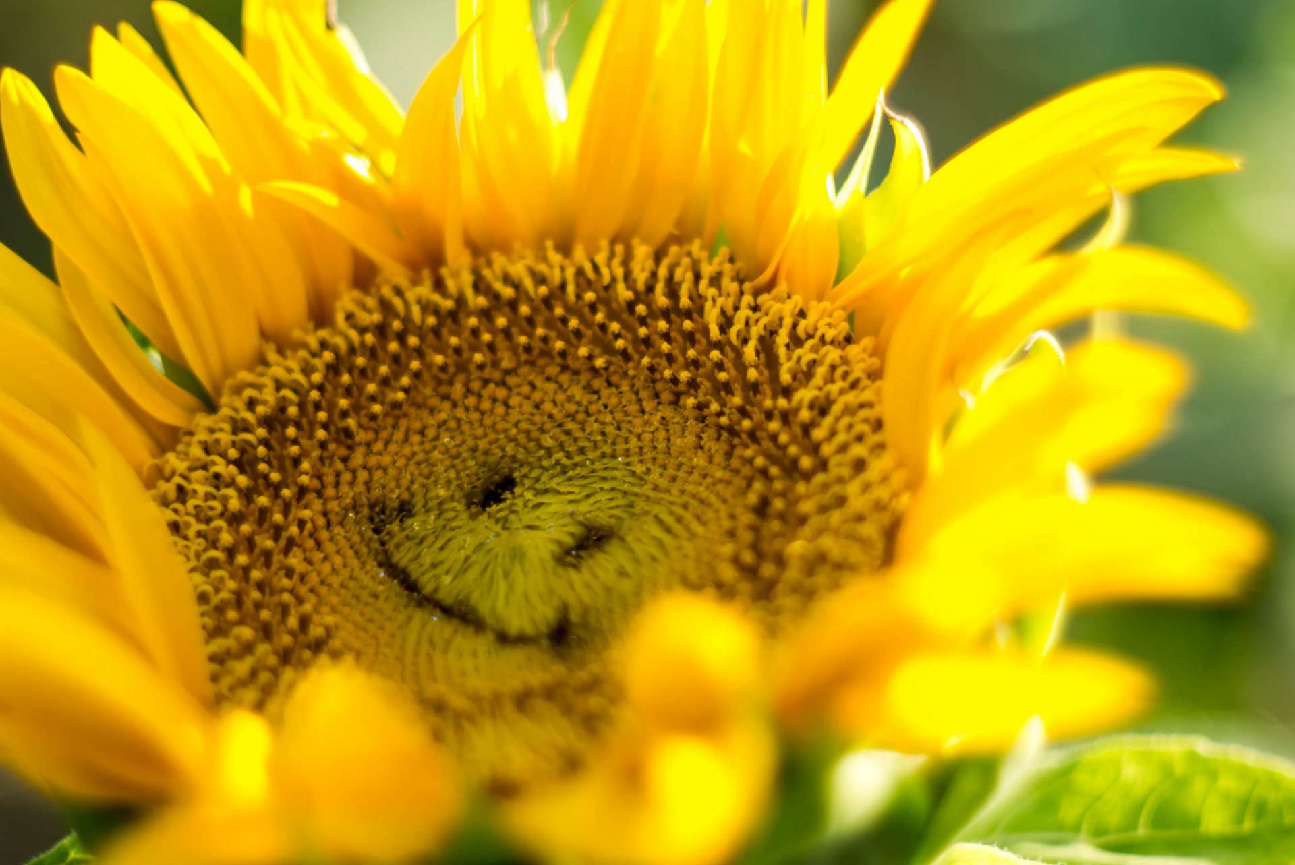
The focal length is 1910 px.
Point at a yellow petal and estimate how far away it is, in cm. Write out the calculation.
Pixel: (1035, 178)
Edge pixels: (837, 298), (1206, 77)
Size in pixels = √((1206 − 837)² + (298 − 77)²) = 430 px
Physical size ≈ 5.4 cm
Depth = focal length × physical size ÷ size in pixels = 1910 × 5.4 ÷ 430 = 24.0 cm
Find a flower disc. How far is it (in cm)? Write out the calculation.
Pixel: (526, 485)
Edge pixels: (189, 562), (878, 407)
Size in pixels = √((878 − 189)² + (562 − 407)²) = 706 px
Physical size ≈ 10.5 cm
Depth = focal length × physical size ÷ size in pixels = 1910 × 10.5 ÷ 706 = 28.4 cm
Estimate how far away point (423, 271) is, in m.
0.303
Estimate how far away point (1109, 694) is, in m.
0.187
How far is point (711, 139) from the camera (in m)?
0.282
